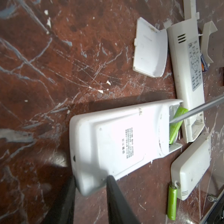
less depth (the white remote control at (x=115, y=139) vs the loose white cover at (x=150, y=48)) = white remote control
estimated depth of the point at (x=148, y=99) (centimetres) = 15.3
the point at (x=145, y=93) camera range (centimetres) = 15.0
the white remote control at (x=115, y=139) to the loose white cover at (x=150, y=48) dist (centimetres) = 10.5
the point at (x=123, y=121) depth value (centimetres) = 10.1
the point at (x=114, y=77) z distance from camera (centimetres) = 11.7
